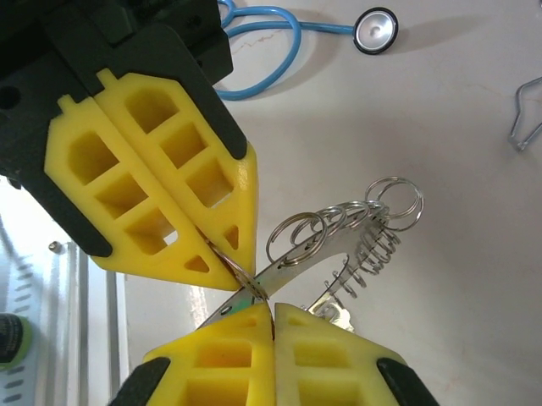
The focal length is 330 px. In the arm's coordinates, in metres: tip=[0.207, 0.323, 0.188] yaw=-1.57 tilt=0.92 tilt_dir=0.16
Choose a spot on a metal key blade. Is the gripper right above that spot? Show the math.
Metal key blade: pixel (336, 315)
Where the gripper would land: (317, 343)
Gap right in the image ≈ 0.016 m
Gap up in the image ≈ 0.021 m
Image right, in the arm's axes = (cos(yaw), sin(yaw)) = (cos(-1.57), sin(-1.57)) = (0.001, -1.000)
Image up, in the arm's axes = (-sin(yaw), cos(yaw)) = (1.000, 0.001)
Move = gap right * image right + gap up * image up = 0.016 * (0.001, -1.000) + 0.021 * (1.000, 0.001) = (0.021, -0.016) m
New position = tip + move = (0.207, 0.323) + (0.021, -0.016) = (0.228, 0.307) m
Distance to move = sqrt(0.021^2 + (-0.016)^2) = 0.026 m
Lined up (within 0.02 m)? 0.026 >= 0.02, so no
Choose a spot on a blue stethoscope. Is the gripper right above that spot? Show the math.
Blue stethoscope: pixel (373, 30)
Where the gripper would land: (317, 343)
Gap right in the image ≈ 0.074 m
Gap up in the image ≈ 0.300 m
Image right, in the arm's axes = (cos(yaw), sin(yaw)) = (cos(-1.57), sin(-1.57)) = (0.001, -1.000)
Image up, in the arm's axes = (-sin(yaw), cos(yaw)) = (1.000, 0.001)
Move = gap right * image right + gap up * image up = 0.074 * (0.001, -1.000) + 0.300 * (1.000, 0.001) = (0.300, -0.074) m
New position = tip + move = (0.207, 0.323) + (0.300, -0.074) = (0.507, 0.249) m
Distance to move = sqrt(0.300^2 + (-0.074)^2) = 0.309 m
Lined up (within 0.02 m)? 0.309 >= 0.02, so no
